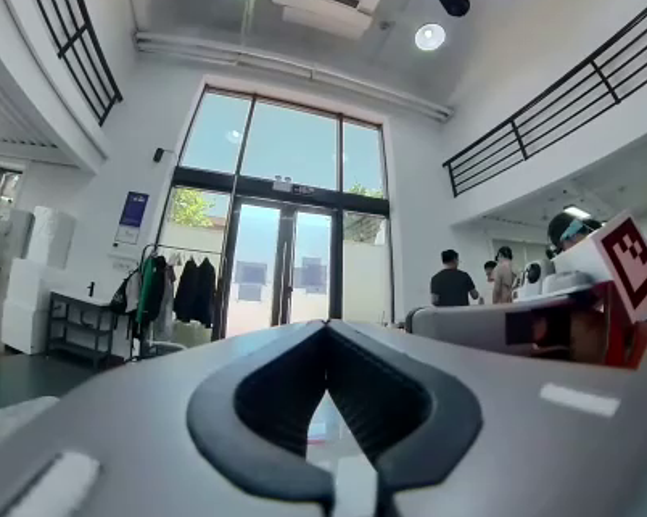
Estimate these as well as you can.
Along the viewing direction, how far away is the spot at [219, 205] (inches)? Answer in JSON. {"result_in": 136.4}
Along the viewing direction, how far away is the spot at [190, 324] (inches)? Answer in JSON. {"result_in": 128.0}
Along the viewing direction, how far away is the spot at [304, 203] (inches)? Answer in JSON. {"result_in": 151.4}
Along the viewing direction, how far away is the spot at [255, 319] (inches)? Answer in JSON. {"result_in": 136.6}
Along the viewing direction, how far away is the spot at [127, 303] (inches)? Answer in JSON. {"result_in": 94.7}
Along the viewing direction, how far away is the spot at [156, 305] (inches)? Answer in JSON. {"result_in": 99.9}
